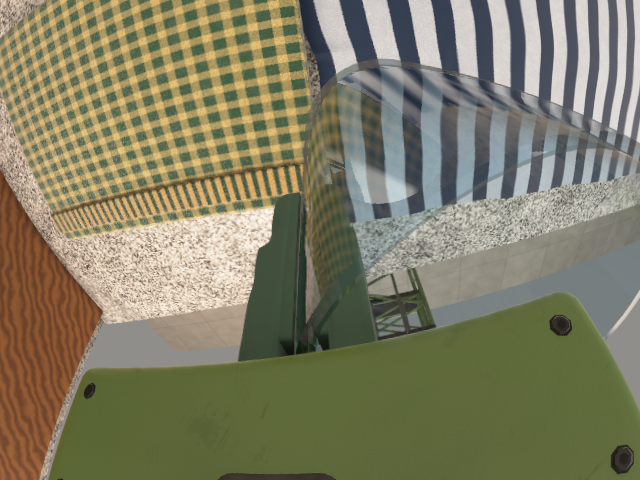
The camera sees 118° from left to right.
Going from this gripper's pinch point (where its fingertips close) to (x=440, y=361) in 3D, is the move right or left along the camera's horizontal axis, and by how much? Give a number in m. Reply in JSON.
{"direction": "right", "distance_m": 0.021}

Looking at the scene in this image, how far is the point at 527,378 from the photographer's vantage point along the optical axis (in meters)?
0.035

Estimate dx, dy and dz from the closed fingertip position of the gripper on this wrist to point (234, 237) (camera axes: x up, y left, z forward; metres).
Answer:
(-0.016, 0.221, 0.651)

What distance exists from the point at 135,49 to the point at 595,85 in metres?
1.063

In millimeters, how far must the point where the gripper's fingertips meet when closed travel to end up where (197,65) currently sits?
455

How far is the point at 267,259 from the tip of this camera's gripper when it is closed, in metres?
0.061

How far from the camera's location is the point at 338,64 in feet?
1.785

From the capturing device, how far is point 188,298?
939 millimetres

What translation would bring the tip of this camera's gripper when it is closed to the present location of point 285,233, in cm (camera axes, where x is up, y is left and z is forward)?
(-2.1, 0.8, -4.3)

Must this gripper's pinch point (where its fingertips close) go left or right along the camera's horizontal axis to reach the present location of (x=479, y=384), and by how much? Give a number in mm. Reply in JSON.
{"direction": "right", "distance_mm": 26}

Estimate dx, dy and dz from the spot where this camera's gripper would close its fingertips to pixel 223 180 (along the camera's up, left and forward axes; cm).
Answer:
(9.1, 18.2, 42.7)

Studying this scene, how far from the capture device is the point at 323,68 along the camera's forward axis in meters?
0.548

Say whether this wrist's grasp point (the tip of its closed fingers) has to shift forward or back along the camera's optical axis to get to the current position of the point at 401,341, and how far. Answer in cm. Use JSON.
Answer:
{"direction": "back", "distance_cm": 9.7}

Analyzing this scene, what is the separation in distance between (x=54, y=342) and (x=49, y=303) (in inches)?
5.13

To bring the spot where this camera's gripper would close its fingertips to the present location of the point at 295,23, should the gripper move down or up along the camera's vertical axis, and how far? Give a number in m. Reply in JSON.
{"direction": "up", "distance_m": 0.324}

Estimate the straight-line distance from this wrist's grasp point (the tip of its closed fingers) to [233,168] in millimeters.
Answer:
469

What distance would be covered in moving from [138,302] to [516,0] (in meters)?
1.389

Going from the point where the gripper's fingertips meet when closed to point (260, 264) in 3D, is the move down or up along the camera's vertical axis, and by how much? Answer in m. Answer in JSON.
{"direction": "down", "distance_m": 0.030}

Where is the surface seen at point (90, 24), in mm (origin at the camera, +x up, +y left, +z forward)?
(395, 420, 362)

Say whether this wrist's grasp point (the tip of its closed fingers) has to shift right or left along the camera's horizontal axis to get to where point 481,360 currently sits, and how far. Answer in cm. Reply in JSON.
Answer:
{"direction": "right", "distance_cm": 2.7}
